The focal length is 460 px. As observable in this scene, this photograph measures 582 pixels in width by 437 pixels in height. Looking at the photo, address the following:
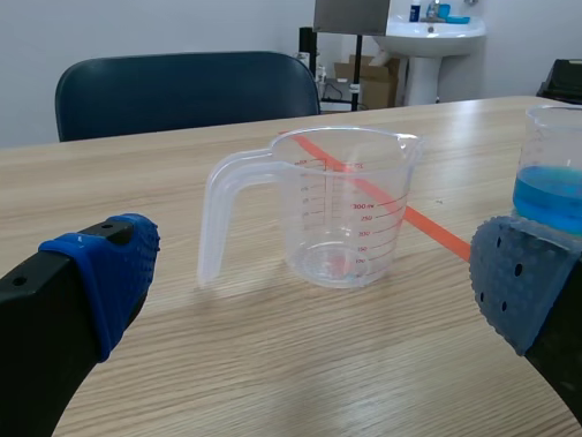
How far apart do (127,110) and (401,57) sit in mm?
1805

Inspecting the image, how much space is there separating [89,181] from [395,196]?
33.1 centimetres

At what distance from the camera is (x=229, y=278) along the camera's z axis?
1.004ft

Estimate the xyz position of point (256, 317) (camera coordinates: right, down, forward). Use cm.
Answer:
(-2.1, 6.0, 26.9)

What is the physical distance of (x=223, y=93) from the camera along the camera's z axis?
2.614 feet

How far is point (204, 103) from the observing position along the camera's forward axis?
78.5cm

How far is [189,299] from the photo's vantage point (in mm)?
283

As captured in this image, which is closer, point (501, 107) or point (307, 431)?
point (307, 431)

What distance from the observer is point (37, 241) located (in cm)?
34.3

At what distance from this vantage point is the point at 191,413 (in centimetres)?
20.3

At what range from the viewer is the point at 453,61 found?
228.3 centimetres

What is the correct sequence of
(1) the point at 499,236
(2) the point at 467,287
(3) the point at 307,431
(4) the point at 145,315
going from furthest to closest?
(2) the point at 467,287 > (4) the point at 145,315 > (3) the point at 307,431 > (1) the point at 499,236

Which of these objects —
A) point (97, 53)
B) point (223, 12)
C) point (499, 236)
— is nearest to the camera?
point (499, 236)

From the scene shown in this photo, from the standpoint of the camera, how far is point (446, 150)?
1.873ft

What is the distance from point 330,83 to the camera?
7.772 feet

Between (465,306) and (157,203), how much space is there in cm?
27.2

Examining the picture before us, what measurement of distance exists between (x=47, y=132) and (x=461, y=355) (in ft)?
4.848

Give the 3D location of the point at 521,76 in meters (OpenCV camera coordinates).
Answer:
(1.141, -0.702, 2.323)

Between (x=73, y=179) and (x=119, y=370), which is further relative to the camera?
(x=73, y=179)

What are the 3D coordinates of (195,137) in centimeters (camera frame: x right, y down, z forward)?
(-12.6, -10.6, 59.7)

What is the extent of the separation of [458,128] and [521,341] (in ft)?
2.028

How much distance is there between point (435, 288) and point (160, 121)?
58.6 cm

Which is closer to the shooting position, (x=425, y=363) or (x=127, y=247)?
(x=127, y=247)
